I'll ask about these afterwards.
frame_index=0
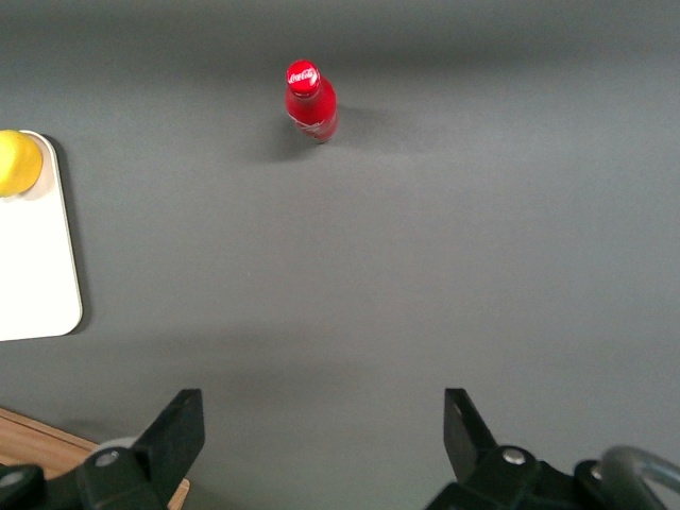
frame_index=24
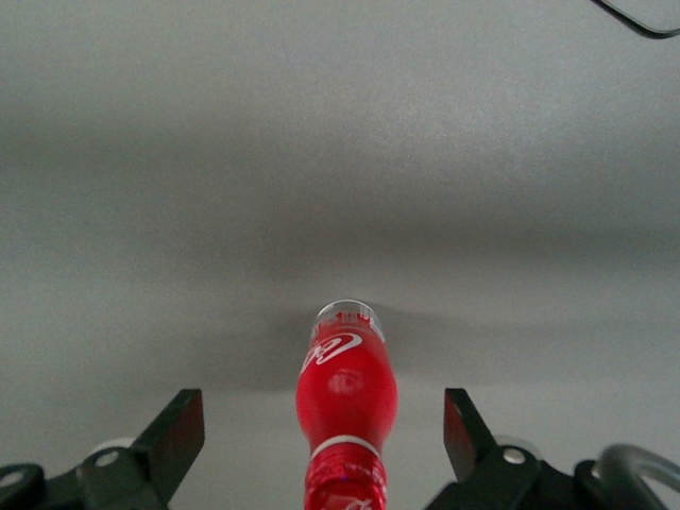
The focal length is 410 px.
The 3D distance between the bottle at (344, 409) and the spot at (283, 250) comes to 15 cm.
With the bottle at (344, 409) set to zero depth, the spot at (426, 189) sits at 13 cm.
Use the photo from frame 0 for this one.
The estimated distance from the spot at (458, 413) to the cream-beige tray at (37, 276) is 60 cm.
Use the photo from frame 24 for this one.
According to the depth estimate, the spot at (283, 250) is 30 cm from the camera.
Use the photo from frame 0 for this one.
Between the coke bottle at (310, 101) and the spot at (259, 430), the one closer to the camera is the coke bottle at (310, 101).
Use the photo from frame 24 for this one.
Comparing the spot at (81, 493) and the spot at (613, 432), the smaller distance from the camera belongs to the spot at (81, 493).
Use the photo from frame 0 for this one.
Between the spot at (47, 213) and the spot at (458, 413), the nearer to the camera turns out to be the spot at (458, 413).
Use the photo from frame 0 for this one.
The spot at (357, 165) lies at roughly 52 cm from the camera.
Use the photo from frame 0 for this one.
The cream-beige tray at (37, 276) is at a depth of 53 cm.
